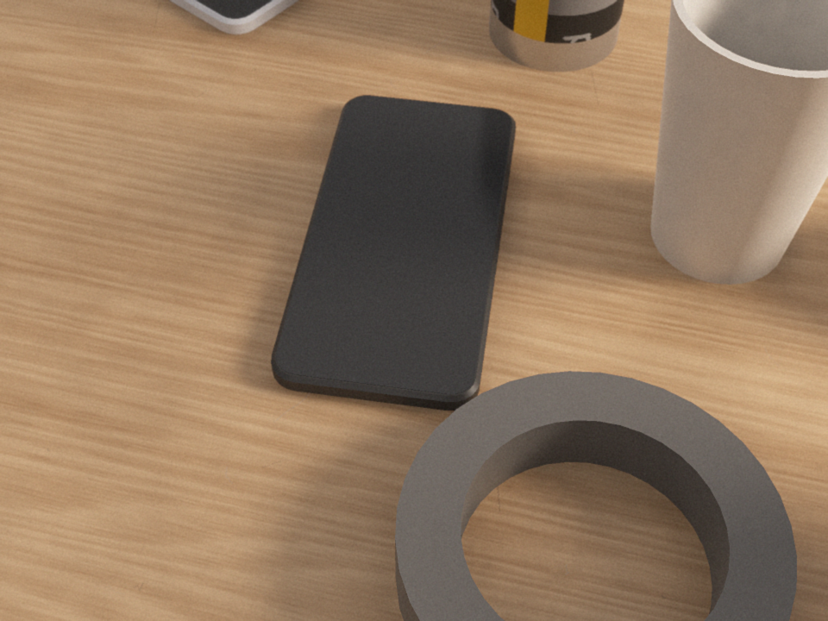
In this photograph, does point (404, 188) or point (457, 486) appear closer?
point (457, 486)

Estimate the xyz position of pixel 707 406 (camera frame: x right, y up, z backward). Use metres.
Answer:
(0.098, -0.032, -0.384)

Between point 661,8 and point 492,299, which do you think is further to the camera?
point 661,8

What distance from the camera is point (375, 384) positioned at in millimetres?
378

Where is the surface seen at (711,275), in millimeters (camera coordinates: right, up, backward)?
(107, 13, -415)

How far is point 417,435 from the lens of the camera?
0.38m

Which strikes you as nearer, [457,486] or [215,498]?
[457,486]

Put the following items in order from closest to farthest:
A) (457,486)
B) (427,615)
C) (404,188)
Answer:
(427,615) < (457,486) < (404,188)

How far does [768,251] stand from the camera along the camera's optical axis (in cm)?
40.4

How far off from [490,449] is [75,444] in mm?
135

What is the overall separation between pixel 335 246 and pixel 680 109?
0.13 metres

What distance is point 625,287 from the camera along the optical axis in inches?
16.40

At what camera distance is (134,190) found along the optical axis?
1.463ft

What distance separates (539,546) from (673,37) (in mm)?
163

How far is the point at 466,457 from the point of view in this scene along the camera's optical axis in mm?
342

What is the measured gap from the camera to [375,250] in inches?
16.37

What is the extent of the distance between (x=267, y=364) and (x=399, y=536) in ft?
0.31

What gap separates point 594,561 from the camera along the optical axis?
1.141 ft

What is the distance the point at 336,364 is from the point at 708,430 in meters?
0.12

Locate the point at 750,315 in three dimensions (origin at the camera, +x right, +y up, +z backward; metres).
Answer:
(0.120, -0.002, -0.409)

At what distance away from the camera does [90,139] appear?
1.522ft

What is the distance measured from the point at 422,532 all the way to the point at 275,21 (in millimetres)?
275

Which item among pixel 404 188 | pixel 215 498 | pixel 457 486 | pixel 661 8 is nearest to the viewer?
pixel 457 486
